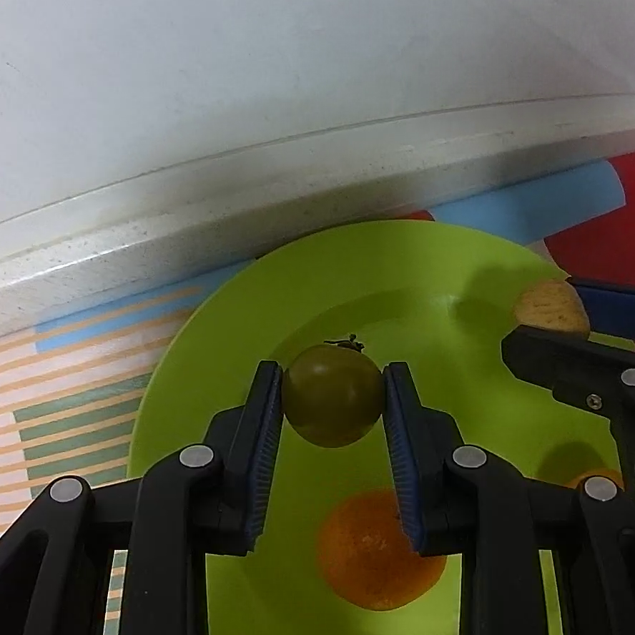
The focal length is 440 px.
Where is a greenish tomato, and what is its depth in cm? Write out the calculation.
Pixel: (331, 389)
Edge pixels: (301, 352), (363, 435)
Apparent size = √((363 - 301)² + (435 - 352)²) = 104 px
Real size ≈ 2.7 cm
Distance from the camera = focal length · real size / apparent size = 440 · 2.7 / 104 = 11.4 cm
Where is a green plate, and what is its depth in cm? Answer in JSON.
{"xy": [427, 295], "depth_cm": 18.5}
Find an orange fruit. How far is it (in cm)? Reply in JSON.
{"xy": [367, 560], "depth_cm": 10.2}
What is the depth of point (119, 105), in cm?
12.5
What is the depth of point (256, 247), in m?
0.18
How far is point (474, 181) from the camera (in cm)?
21.3
